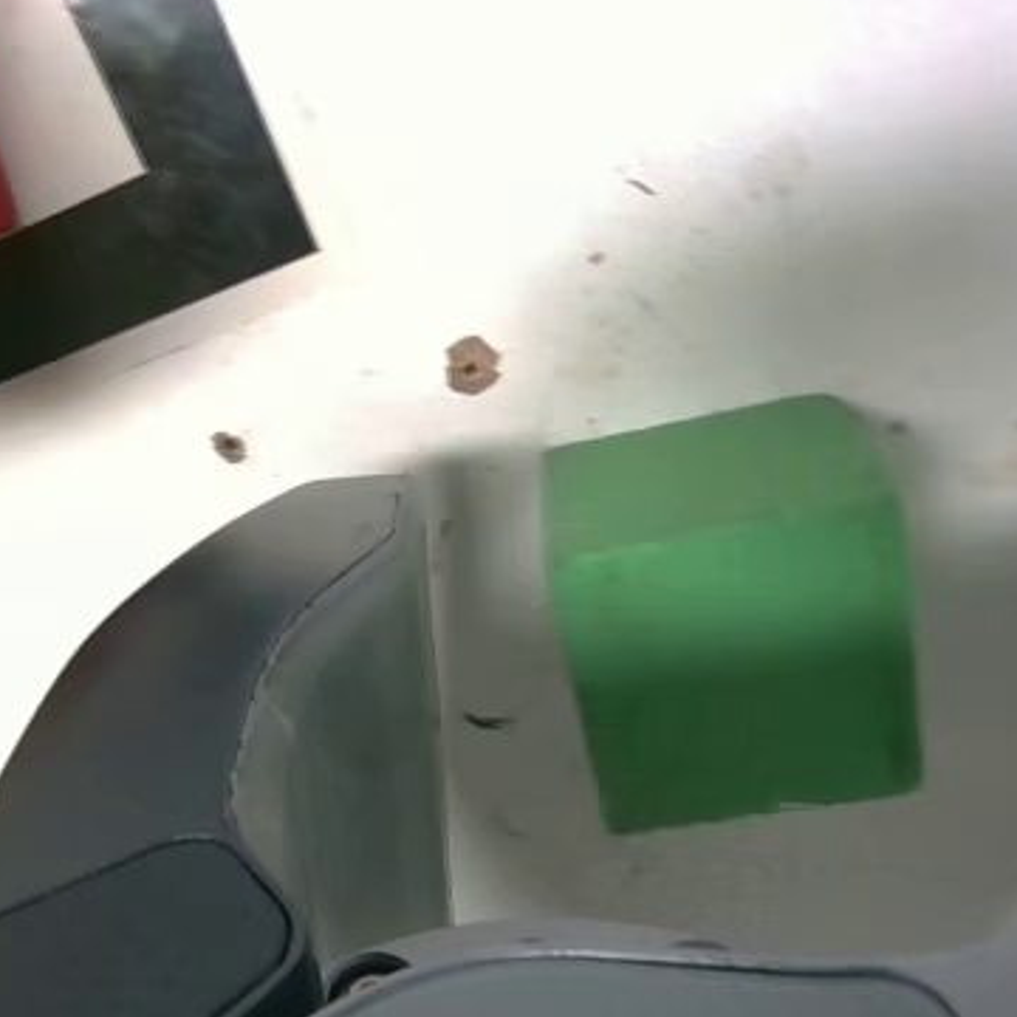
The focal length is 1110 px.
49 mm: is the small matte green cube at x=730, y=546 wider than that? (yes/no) no
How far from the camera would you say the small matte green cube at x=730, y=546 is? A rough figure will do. 0.12 m
